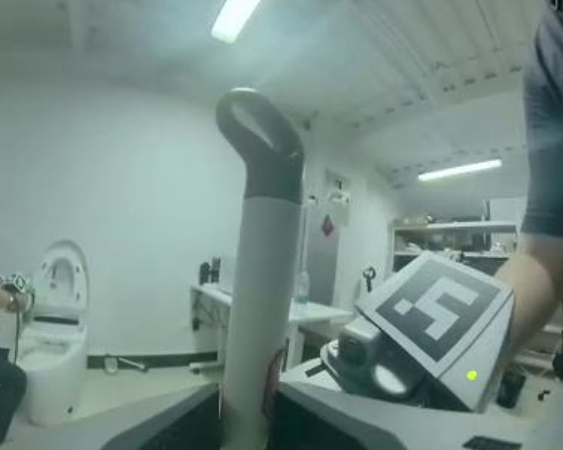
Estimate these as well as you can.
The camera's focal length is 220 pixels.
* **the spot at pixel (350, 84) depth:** 2.33m
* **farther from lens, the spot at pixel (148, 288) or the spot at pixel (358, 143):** The spot at pixel (358, 143)
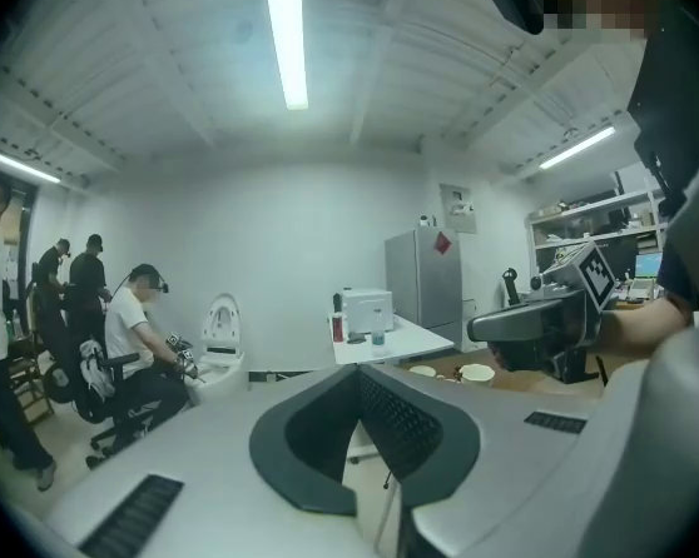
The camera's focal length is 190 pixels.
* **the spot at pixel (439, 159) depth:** 1.96m
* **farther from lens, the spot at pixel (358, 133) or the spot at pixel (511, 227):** The spot at pixel (511, 227)
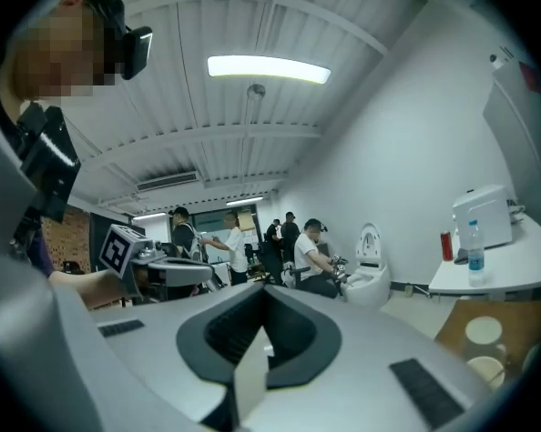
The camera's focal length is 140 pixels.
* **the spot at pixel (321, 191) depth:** 2.65m
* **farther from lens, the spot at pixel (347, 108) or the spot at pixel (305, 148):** The spot at pixel (305, 148)
